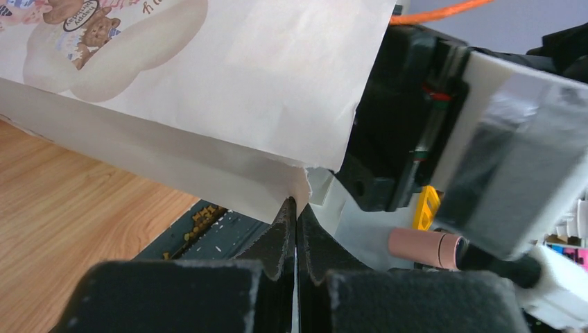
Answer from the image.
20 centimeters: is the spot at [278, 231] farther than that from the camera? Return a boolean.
false
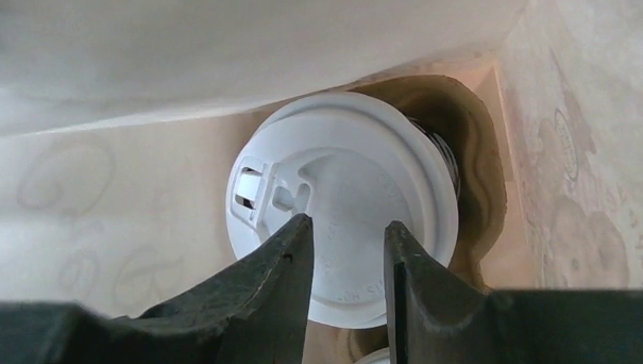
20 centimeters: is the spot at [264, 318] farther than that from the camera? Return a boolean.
false
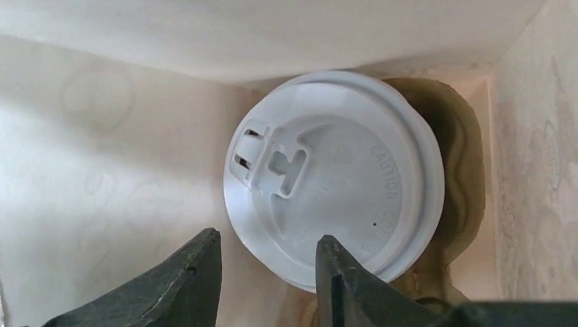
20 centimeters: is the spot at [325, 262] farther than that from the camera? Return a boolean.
false
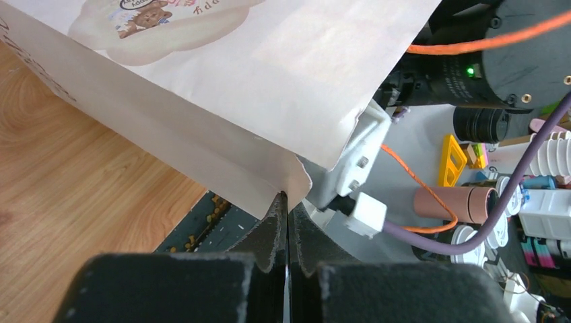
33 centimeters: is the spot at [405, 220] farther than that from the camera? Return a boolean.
true
